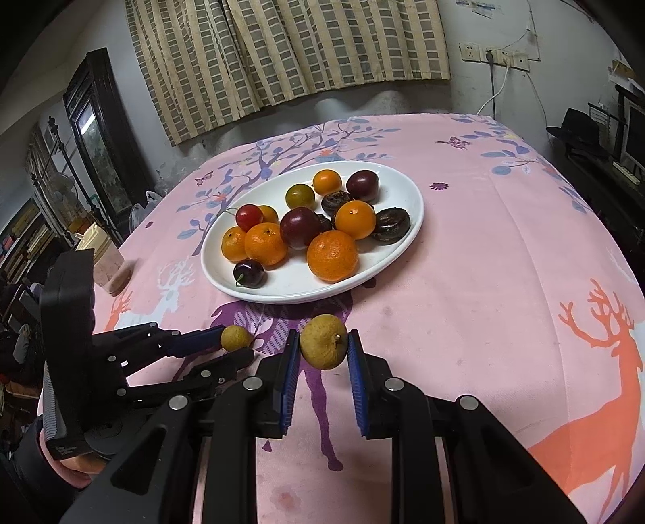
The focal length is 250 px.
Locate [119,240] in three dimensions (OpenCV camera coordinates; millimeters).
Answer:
(-1752, -293, 1583)

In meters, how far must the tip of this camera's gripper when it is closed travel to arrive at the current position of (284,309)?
0.096

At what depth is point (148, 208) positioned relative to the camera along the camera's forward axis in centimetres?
106.7

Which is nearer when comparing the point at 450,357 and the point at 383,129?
the point at 450,357

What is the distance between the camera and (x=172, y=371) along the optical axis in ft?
0.652

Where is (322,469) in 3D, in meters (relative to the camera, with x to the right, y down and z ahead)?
(-0.001, 0.121, 0.120)

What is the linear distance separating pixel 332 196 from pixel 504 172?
0.839ft

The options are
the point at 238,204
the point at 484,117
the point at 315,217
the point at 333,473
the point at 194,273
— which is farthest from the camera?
the point at 484,117

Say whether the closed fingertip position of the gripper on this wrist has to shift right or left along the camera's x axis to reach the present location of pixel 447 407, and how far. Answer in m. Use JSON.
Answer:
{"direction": "right", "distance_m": 0.041}

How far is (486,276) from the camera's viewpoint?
7.03 inches

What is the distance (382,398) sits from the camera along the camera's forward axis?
74 mm

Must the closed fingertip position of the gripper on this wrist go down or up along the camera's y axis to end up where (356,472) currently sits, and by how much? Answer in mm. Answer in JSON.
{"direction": "down", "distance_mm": 82}

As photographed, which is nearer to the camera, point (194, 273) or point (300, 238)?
point (300, 238)

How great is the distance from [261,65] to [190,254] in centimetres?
83.6

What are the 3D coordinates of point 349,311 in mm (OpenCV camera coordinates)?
(20, 30, 199)

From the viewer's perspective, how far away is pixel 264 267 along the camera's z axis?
25.6cm

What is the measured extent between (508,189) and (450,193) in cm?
8.6

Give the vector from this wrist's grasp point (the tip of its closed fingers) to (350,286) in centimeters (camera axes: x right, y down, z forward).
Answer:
(1.8, -2.8, 5.1)

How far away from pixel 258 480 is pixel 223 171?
63.4 centimetres

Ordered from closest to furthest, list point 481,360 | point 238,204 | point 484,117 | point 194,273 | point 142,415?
1. point 142,415
2. point 481,360
3. point 194,273
4. point 238,204
5. point 484,117

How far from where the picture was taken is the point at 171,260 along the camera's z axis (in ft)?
1.119

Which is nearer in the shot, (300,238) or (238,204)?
(300,238)

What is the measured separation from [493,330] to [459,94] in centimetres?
107.8

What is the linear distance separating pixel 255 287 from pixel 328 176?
0.561 feet

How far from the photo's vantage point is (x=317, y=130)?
1.884 ft

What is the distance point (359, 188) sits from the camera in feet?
0.905

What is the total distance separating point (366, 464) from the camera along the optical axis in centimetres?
11.5
